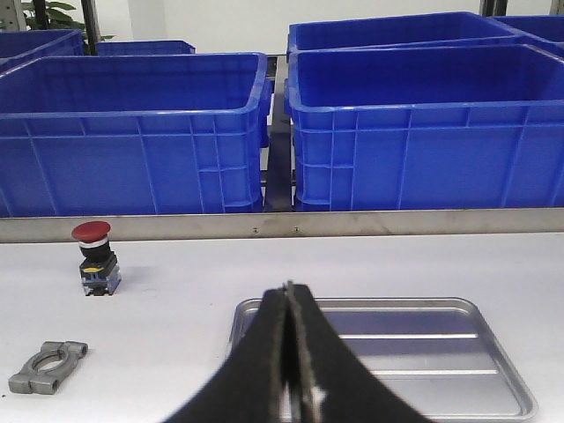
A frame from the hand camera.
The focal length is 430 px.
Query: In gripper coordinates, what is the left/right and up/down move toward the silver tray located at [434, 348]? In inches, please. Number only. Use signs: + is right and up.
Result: [5.1, -7.2]
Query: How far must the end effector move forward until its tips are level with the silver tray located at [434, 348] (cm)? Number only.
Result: 21.6
